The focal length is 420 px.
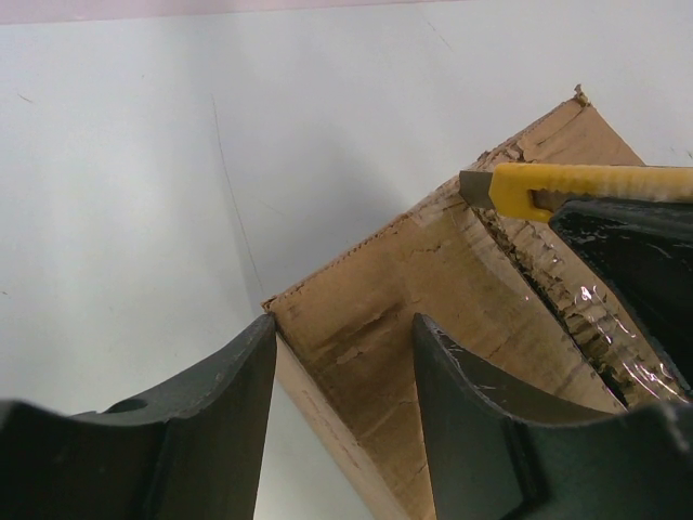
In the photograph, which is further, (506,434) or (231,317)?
(231,317)

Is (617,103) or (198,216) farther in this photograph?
(617,103)

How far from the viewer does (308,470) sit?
303 mm

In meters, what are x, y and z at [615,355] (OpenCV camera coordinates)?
(0.113, 0.039, 0.178)

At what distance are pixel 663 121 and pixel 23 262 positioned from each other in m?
0.649

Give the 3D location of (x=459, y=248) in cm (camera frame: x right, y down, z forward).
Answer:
(4.6, -0.6, 17.9)

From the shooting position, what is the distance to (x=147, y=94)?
369mm

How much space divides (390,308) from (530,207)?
0.209ft

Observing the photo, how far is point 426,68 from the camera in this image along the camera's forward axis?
0.439 meters

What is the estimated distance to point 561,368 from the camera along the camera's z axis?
174 mm

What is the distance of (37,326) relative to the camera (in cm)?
29.7

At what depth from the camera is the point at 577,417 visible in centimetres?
6.4

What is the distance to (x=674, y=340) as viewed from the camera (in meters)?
0.122

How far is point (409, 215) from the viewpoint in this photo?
179 millimetres

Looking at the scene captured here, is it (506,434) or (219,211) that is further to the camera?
(219,211)

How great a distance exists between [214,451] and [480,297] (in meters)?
0.127

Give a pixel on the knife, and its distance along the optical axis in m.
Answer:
[574,186], 0.136 m

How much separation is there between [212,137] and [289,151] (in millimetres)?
68
